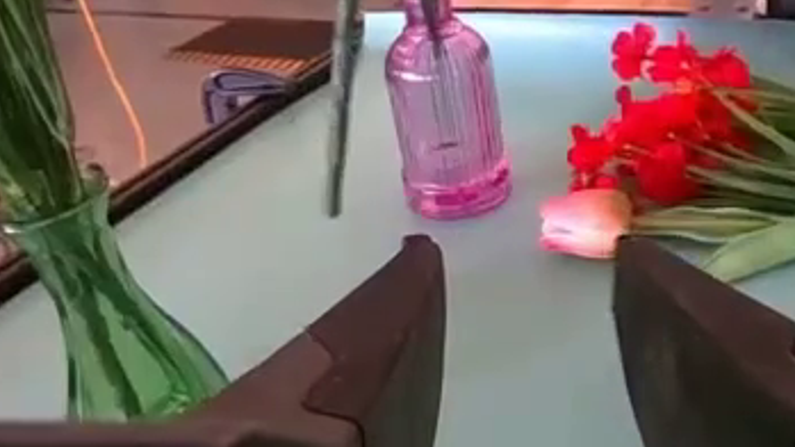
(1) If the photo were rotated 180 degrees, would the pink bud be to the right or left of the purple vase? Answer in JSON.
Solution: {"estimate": "left"}
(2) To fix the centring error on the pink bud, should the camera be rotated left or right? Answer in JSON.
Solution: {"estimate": "right"}
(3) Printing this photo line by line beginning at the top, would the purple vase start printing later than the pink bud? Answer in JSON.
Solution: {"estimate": "no"}
